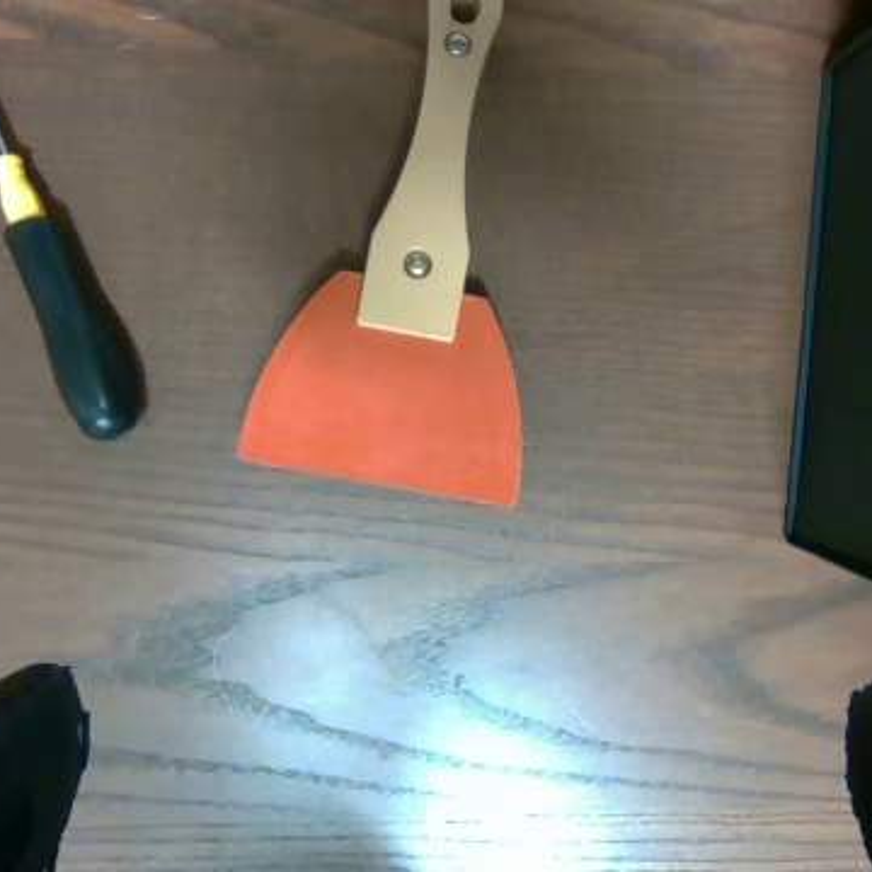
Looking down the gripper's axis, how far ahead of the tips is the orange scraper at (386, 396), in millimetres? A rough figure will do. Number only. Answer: 178
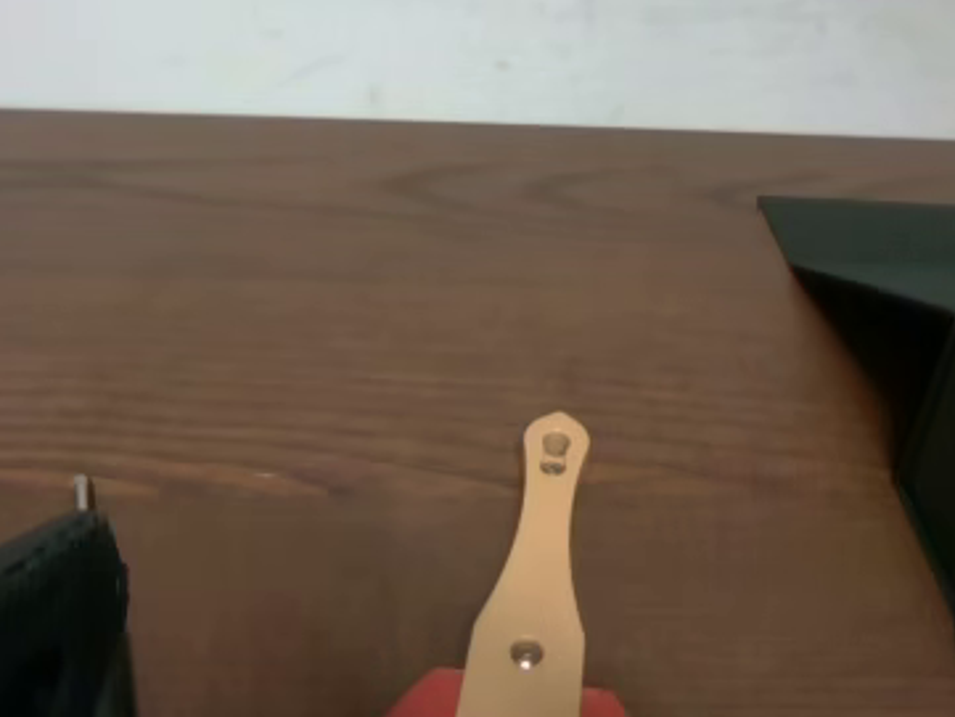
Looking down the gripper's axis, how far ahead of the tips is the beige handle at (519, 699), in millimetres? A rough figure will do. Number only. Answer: 89
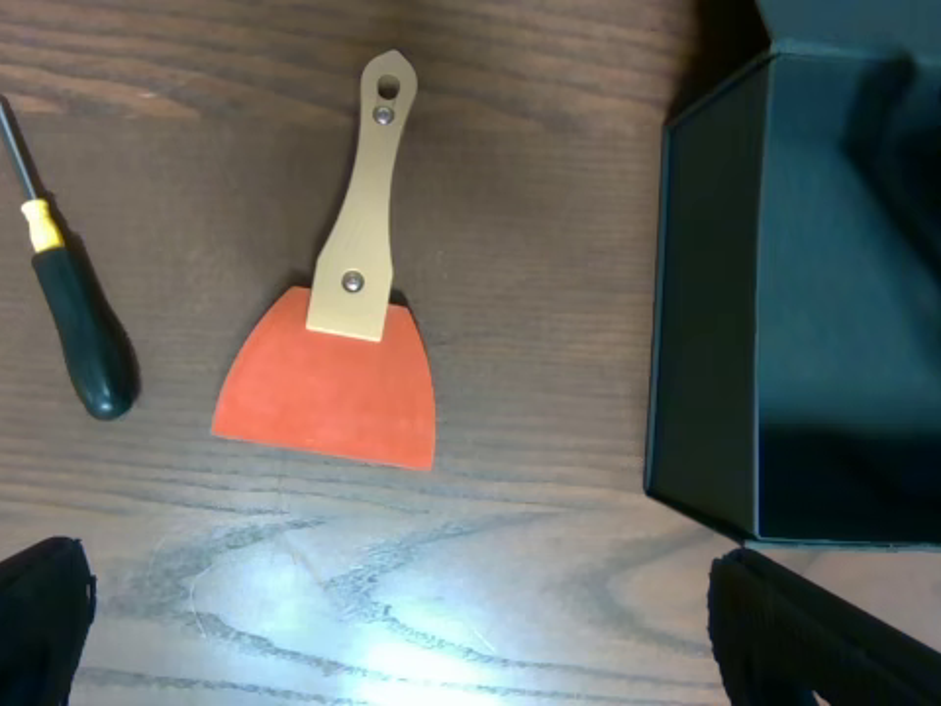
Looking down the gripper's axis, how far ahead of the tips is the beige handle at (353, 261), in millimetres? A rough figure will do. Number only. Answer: 197
